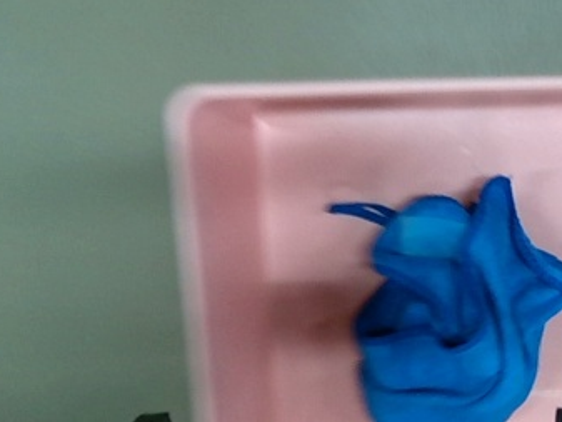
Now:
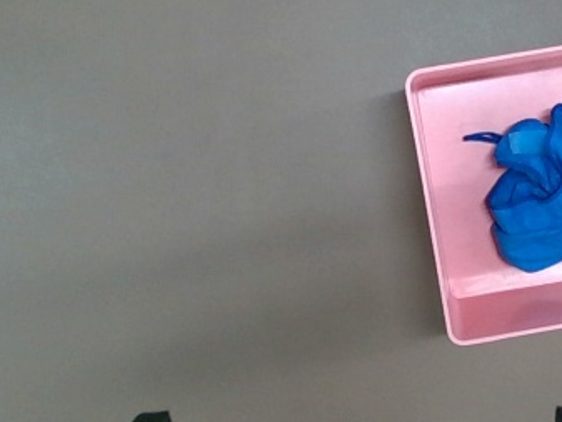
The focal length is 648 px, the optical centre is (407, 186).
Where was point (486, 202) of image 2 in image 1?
[353, 323]
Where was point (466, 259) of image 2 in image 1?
[312, 406]
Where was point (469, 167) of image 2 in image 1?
[333, 257]
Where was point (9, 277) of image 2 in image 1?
out of view
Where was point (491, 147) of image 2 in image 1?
[373, 230]
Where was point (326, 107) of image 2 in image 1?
[94, 119]
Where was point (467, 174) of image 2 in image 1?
[329, 267]
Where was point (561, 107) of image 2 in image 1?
[502, 182]
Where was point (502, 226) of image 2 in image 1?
[374, 372]
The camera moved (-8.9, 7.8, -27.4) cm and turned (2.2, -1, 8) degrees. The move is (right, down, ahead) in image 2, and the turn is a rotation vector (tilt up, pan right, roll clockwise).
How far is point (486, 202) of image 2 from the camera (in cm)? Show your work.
Same point in image 1: (353, 323)
Lens distortion: small
Corrected for the turn = (353, 323) rotated by (-2.2, 1, -8) degrees = (385, 354)
Shift in y = 354 - 202 = 152 px
Pixels from centre = 354 - 186 = 168 px
Depth = (focal length · move down - pixels from centre · move ahead) / shift = (648 · 7.8 - 168 · (-27.4)) / 152 = (5054.4 - (-4603.2)) / 152 = 9657.6 / 152 = 63.5 cm
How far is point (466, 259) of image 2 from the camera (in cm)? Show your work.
Same point in image 1: (312, 406)
Lens distortion: small
Corrected for the turn = (312, 406) rotated by (-2.2, 1, -8) degrees = (356, 444)
Shift in y = 444 - 259 = 185 px
Pixels from centre = 444 - 186 = 258 px
Depth = (focal length · move down - pixels from centre · move ahead) / shift = (648 · 7.8 - 258 · (-27.4)) / 185 = (5054.4 - (-7069.2)) / 185 = 12123.6 / 185 = 65.5 cm
